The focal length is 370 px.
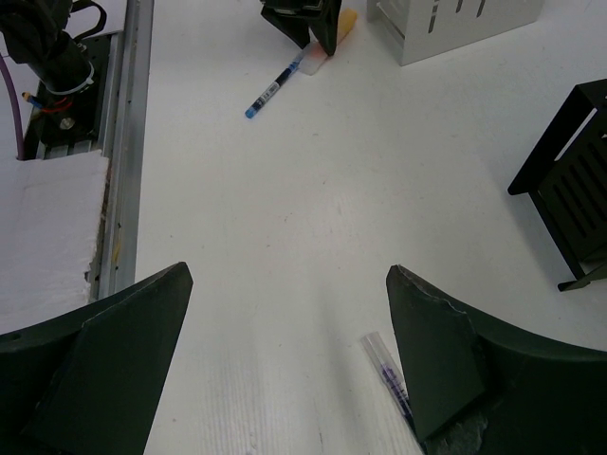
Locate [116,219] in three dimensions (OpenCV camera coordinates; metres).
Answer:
(-0.204, -0.015, 0.401)

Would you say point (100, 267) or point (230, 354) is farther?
point (100, 267)

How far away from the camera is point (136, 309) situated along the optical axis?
10.3 cm

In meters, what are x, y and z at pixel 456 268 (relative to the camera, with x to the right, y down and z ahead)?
(0.136, 0.032, 0.331)

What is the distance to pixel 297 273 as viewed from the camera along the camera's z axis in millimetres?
345

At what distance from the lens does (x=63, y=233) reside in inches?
15.45

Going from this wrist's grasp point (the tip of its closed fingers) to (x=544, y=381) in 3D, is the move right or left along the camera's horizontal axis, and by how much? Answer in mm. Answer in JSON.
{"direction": "right", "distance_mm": 42}

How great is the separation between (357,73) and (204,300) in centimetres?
32.7

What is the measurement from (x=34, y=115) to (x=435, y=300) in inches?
22.50

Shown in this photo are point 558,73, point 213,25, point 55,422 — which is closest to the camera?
point 55,422

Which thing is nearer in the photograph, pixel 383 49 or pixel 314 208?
pixel 314 208

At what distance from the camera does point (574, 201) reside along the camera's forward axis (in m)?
0.286

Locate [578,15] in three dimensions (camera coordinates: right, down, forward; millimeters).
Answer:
(347, -275, 466)

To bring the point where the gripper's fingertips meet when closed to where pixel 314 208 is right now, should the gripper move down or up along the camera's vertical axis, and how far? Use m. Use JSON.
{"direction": "up", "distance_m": 0.042}

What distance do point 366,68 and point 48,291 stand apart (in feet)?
1.420

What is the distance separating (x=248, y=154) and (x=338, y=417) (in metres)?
0.279

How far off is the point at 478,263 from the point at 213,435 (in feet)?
0.869

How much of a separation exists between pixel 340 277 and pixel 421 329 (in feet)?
0.750

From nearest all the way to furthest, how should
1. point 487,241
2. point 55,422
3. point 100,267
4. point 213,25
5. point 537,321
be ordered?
point 55,422, point 537,321, point 487,241, point 100,267, point 213,25

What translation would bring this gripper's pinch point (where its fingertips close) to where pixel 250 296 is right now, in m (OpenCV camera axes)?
(-0.042, 0.041, 0.190)

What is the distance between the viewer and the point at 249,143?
1.392 feet

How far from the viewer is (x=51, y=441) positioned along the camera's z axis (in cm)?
7.2

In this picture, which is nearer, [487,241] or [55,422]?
[55,422]

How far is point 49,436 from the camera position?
0.071 metres

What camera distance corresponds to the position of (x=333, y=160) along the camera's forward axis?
400 millimetres

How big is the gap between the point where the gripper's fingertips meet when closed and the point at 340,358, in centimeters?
18.3

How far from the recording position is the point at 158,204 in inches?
15.70
